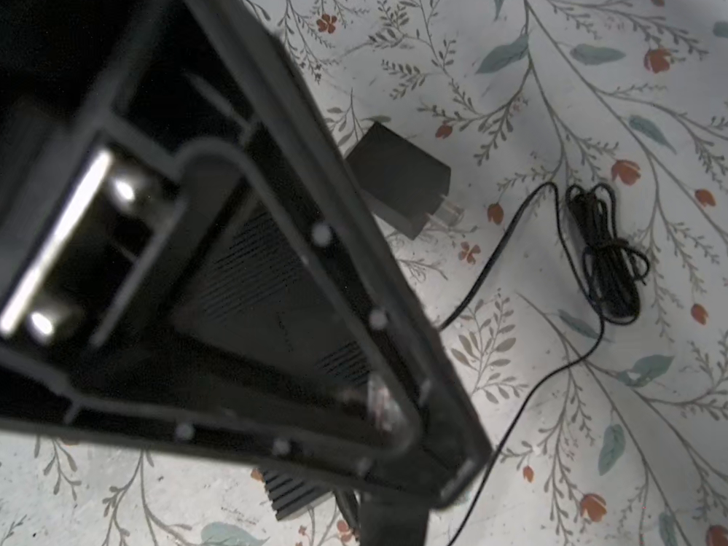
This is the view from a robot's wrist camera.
[request] If you measured straight from point (423, 433) to point (725, 453) with a ruler, what would you get? Use a full sentence.
[reply] A string stretched from point (423, 433) to point (725, 453) would measure 211 millimeters.
[request] How much extra distance from the camera does point (544, 44) have compared with point (725, 453)? Use a full sentence.
[reply] How much farther point (544, 44) is than point (725, 453) from the camera: 92 millimeters.
[request] Tell which is farther away: point (526, 402) or point (423, 433). Use a full sentence.
[reply] Between point (423, 433) and point (526, 402), the one that lies farther from the camera is point (526, 402).
[request] Determine whether point (263, 466) or point (470, 41) is closer to the camera. Use a full sentence.
[reply] In this photo, of point (263, 466) and point (470, 41), the one closer to the camera is point (263, 466).
[request] Can you tell how far point (583, 461) is from the camera? Use a full sentence.
[reply] Point (583, 461) sits 219 millimeters from the camera.
[request] how far is point (544, 44) from point (470, 41) in real life
Tell me briefly.
[reply] Straight-line distance, point (470, 41) to point (544, 44): 45 millimeters.
